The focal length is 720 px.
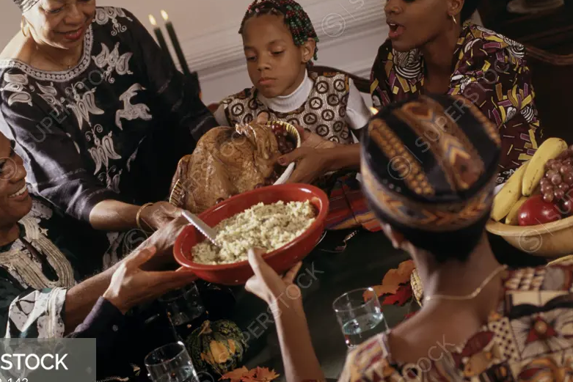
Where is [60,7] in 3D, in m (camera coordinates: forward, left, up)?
(2.38, 0.75, 0.61)

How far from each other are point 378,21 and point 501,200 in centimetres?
148

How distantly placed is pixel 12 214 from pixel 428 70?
144cm

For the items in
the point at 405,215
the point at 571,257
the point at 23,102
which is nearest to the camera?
the point at 405,215

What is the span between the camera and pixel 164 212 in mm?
2230

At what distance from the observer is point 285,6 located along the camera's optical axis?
7.93 ft

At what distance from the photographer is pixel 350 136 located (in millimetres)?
2694

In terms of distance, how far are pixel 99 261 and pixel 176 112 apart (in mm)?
627

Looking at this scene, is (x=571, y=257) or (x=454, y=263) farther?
(x=571, y=257)

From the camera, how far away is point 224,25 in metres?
2.95

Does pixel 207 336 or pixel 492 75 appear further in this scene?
pixel 492 75

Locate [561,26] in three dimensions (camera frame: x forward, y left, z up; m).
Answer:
(2.93, -1.09, 0.65)

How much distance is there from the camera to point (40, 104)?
2442 mm

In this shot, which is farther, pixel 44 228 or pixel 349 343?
pixel 44 228

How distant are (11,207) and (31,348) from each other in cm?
43

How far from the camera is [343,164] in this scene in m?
2.37

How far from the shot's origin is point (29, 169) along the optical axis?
2.50 metres

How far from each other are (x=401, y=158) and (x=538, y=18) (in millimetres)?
2202

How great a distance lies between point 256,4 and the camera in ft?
7.96

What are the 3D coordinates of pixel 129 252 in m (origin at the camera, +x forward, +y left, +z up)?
(2.59, 0.57, -0.22)

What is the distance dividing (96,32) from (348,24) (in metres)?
1.02

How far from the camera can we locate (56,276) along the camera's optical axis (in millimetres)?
2351

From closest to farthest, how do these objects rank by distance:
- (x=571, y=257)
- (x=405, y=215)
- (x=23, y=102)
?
(x=405, y=215)
(x=571, y=257)
(x=23, y=102)
